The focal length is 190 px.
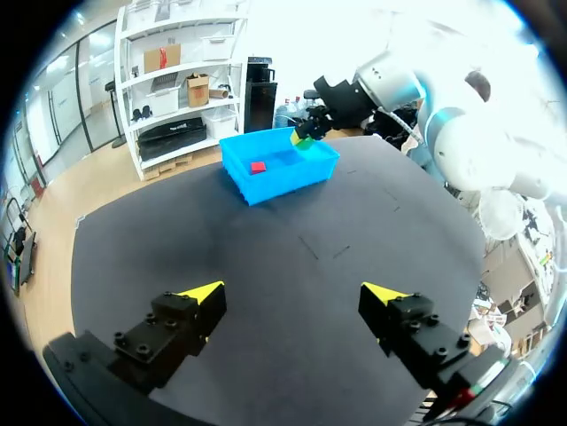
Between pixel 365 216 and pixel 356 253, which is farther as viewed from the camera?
pixel 365 216

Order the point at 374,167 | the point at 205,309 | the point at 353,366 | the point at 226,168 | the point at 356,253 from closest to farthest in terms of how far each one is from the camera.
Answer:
the point at 205,309
the point at 353,366
the point at 356,253
the point at 226,168
the point at 374,167

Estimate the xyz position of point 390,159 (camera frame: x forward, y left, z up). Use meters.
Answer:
(0.615, -0.374, 0.220)

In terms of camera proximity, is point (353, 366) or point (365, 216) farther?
point (365, 216)

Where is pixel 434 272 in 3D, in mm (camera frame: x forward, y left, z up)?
(301, -306, -120)

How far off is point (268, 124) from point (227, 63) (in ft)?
3.027

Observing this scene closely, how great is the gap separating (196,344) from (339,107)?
34.1 centimetres

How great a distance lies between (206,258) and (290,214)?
0.171 meters

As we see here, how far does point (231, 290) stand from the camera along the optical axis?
9.51 inches

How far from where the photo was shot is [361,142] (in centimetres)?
66.3

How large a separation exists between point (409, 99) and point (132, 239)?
0.534m

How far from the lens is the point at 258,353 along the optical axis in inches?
7.42

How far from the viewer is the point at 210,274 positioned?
251 mm

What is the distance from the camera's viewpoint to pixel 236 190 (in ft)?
1.235

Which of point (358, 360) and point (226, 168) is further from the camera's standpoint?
point (226, 168)

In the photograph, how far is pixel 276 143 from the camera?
46.7cm

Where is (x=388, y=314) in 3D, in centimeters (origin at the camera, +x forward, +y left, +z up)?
(7.1, -4.5, -4.6)

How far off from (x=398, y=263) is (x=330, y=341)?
0.199 meters

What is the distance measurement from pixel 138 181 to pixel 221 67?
4.690 feet

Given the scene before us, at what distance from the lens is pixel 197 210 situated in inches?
12.82

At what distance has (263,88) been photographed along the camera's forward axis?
5.216 ft

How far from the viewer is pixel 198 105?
47.61 inches

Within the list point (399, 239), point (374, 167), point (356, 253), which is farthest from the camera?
point (374, 167)
